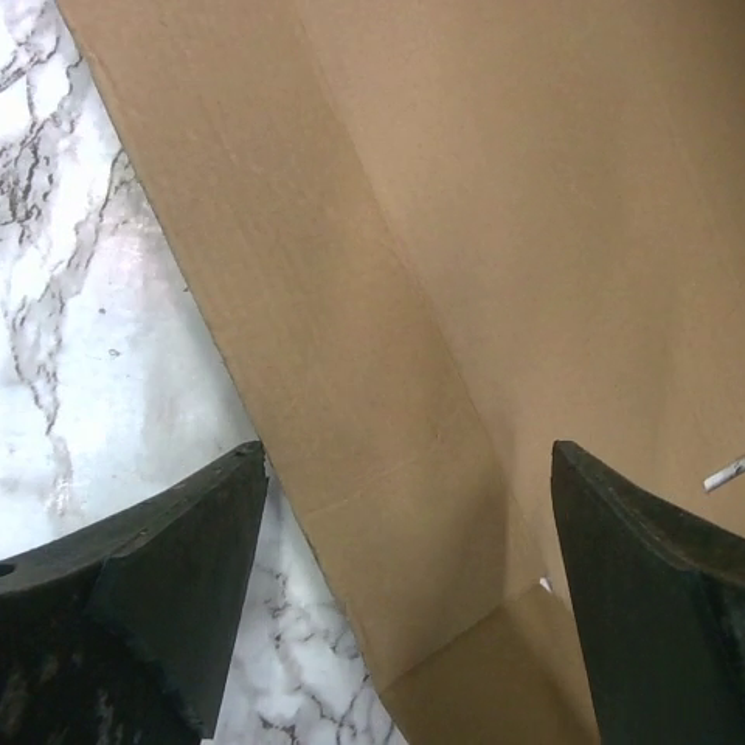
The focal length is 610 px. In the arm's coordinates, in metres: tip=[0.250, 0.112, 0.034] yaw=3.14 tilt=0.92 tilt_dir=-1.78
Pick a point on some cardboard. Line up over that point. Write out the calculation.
Cardboard: at (478, 232)
Spot straight below the gripper: (394, 449)
Offset right in the image ≈ 0.026 m
Offset up in the image ≈ 0.062 m
Image right, in the arm's axes = (cos(yaw), sin(yaw)) = (cos(3.14), sin(3.14)) = (-1.000, 0.002)
Image up, in the arm's axes = (-sin(yaw), cos(yaw)) = (-0.002, -1.000)
Move = offset right × image right + offset up × image up = 0.026 × (-1.000, 0.002) + 0.062 × (-0.002, -1.000) = (-0.026, -0.062) m
Target = tip + move = (0.250, 0.112) + (-0.026, -0.062) = (0.224, 0.050) m
Length of the move = √((-0.026)² + (-0.062)²) = 0.067 m
Already lined up (within 0.02 m)? 0.067 ≥ 0.02, so no
